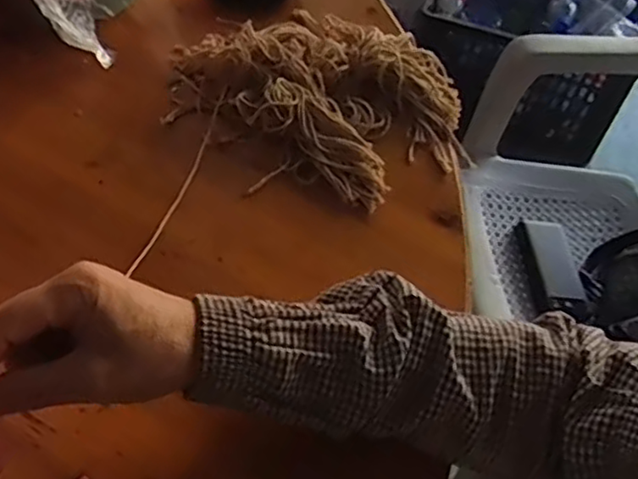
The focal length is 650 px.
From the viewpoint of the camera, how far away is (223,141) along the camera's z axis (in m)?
0.53

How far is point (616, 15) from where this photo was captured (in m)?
1.50

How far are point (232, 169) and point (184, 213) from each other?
0.06 meters

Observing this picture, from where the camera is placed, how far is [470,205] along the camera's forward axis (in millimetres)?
962

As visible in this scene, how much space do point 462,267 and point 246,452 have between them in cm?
20.1

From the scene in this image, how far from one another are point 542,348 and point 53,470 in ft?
0.95

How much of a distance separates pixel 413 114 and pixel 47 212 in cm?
30.2

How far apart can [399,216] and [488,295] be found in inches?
17.18

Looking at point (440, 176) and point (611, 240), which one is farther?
point (611, 240)

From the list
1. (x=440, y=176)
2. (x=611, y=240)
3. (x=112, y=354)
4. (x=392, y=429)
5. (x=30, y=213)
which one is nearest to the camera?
(x=112, y=354)

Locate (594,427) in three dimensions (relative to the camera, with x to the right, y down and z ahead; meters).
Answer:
(0.145, 0.099, 0.341)

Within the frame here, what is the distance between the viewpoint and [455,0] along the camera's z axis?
1.52 meters

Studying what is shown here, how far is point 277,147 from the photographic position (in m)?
0.53

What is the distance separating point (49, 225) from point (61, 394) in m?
0.20

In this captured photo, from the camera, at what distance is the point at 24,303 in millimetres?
294

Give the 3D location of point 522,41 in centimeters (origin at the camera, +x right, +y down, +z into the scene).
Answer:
(28.0, -27.1, 88.8)

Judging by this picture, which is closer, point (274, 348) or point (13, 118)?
point (274, 348)

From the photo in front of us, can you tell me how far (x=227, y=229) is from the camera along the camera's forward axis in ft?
1.58

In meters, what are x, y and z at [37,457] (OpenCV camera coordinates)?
(-0.164, 0.127, 0.381)

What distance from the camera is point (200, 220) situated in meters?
0.48

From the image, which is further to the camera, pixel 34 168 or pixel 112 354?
pixel 34 168

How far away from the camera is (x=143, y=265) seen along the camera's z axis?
457mm

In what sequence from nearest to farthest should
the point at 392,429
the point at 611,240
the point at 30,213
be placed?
the point at 392,429 < the point at 30,213 < the point at 611,240
